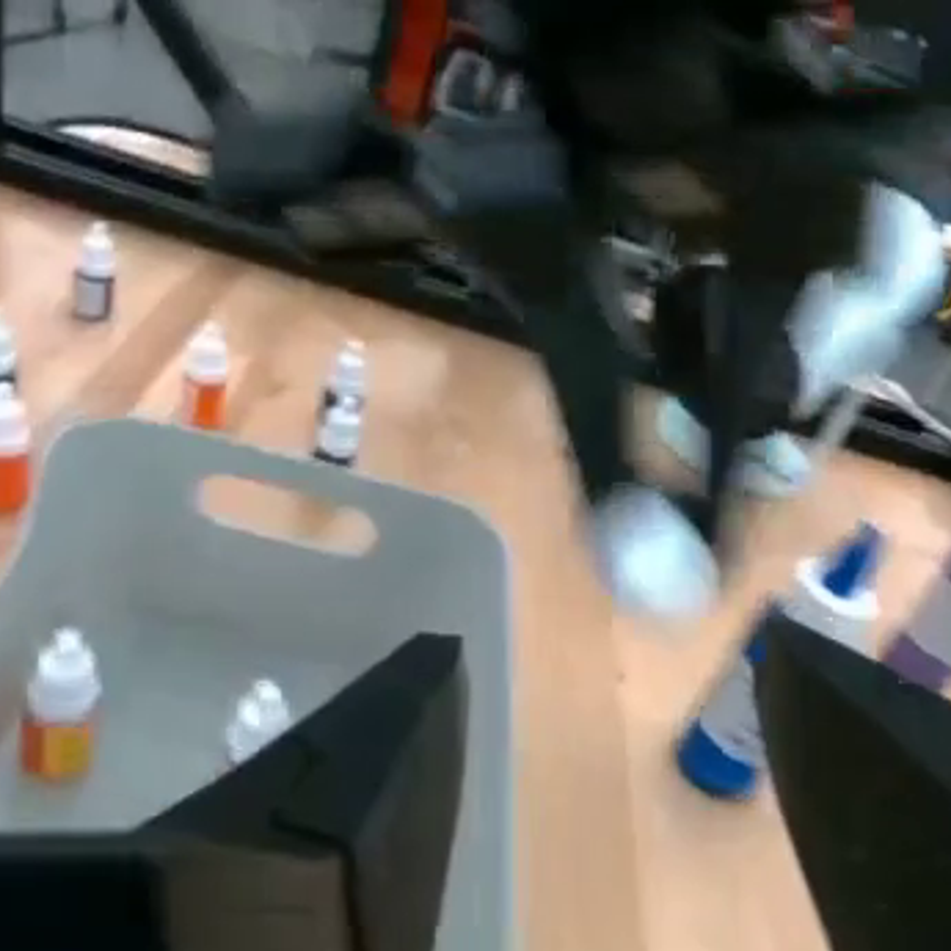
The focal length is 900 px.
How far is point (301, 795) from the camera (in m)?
0.063
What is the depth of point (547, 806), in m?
0.301
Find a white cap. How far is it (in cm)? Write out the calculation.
Position in the image: (67, 679)
Endpoints: (64, 629), (64, 720)
Size in pixels = 720 - 629 = 91 px
Actual size ≈ 2.4 cm
Distance = focal length × actual size / size in pixels = 900 × 2.4 / 91 = 23.7 cm
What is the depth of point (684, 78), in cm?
15.9
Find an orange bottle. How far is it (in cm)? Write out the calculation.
Position in the image: (1, 428)
Endpoints: (1, 384), (1, 514)
Size in pixels = 514 - 384 = 130 px
Actual size ≈ 4.8 cm
Distance = focal length × actual size / size in pixels = 900 × 4.8 / 130 = 33.2 cm
